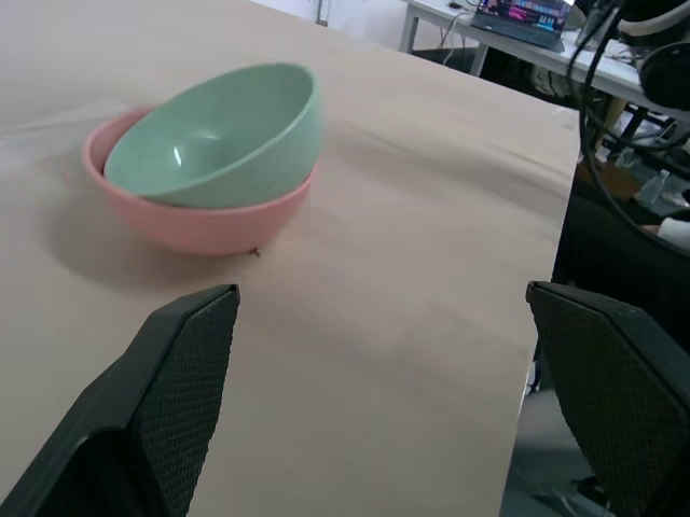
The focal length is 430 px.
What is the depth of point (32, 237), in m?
0.247
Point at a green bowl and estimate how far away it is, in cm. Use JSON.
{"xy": [235, 142], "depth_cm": 29.7}
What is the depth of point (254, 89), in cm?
28.8
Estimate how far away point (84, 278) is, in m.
0.231
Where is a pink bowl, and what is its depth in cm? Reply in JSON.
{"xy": [188, 231], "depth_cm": 22.1}
